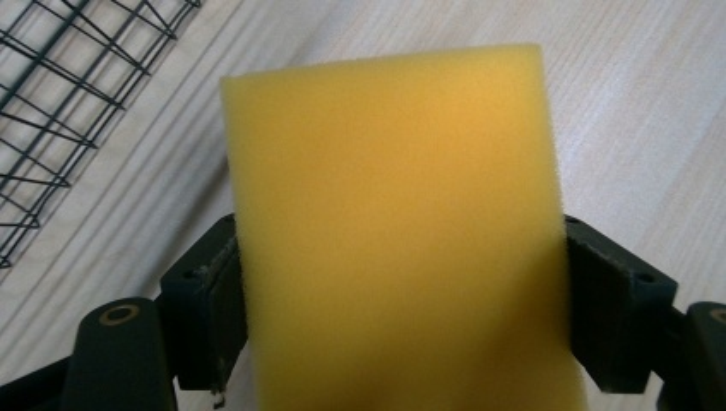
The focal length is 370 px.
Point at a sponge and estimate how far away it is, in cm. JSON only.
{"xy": [391, 153], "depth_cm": 6.7}
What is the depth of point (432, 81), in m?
0.066
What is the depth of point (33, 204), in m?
0.108
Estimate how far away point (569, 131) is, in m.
0.121
